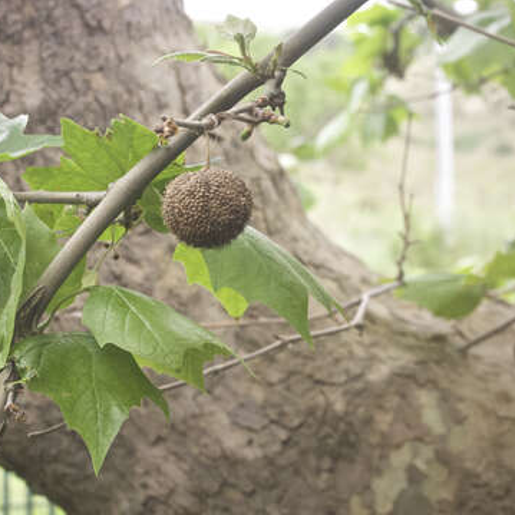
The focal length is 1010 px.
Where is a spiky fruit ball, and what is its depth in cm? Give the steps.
Location: (207, 207)
Edge pixels: (162, 213), (251, 202)
Span in pixels = sqrt((251 - 162)**2 + (213 - 202)**2) = 90 px
Physical span ~ 2.9 cm
Distance = focal length * physical span / span in pixels = 1010 * 2.9 / 90 = 32.5 cm
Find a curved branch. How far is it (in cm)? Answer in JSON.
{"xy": [504, 326], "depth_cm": 63.4}
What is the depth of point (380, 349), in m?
0.61
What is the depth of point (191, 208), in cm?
32.3
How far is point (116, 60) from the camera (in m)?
0.60
